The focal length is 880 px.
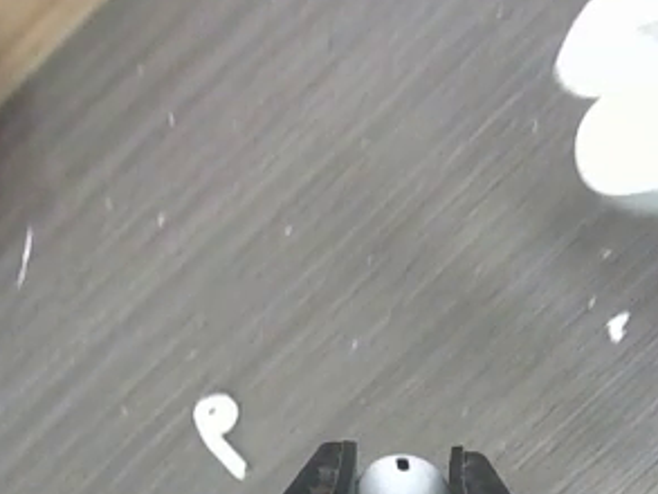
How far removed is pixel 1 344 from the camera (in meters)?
0.372

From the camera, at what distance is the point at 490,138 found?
0.338 meters

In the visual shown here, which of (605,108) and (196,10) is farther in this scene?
(196,10)

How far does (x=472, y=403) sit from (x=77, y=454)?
0.521ft

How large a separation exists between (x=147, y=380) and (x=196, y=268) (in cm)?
4.8

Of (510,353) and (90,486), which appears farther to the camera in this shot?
(90,486)

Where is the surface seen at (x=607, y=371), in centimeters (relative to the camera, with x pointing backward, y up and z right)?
(-30.6, -4.4, 10.0)

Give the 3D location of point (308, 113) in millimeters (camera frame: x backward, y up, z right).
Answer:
(-361, 52, -7)

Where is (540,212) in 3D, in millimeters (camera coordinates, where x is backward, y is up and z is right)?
(-326, 13, 79)

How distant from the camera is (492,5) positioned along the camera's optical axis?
13.84 inches

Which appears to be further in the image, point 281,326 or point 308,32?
point 308,32

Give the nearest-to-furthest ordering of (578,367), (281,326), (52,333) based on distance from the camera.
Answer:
1. (578,367)
2. (281,326)
3. (52,333)

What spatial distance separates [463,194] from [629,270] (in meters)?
0.068

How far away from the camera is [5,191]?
38.9 cm

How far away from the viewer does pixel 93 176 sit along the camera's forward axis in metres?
0.380

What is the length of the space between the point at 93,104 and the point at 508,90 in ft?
0.566

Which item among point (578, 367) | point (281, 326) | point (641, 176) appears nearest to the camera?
point (641, 176)

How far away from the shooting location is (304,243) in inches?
13.70

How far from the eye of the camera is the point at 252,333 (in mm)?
345

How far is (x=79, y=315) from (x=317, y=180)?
11.1cm

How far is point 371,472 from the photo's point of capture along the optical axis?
0.459ft

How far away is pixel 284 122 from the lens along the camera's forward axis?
363 millimetres

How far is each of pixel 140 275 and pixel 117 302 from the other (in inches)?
0.56
